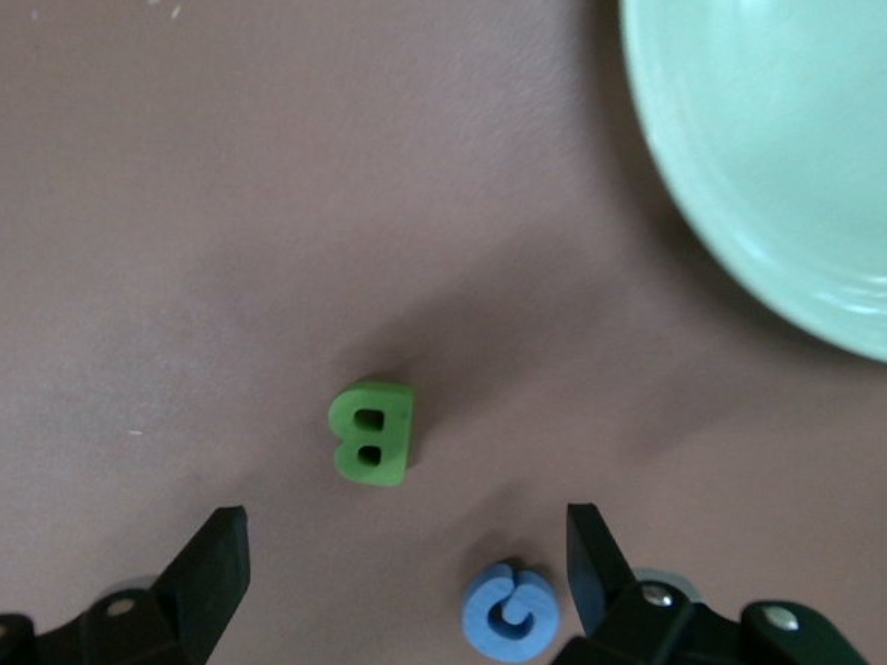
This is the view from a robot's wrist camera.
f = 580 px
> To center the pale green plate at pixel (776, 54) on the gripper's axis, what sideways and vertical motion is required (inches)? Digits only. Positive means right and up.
(4.0, 5.1)
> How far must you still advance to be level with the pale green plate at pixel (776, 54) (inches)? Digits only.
0.3
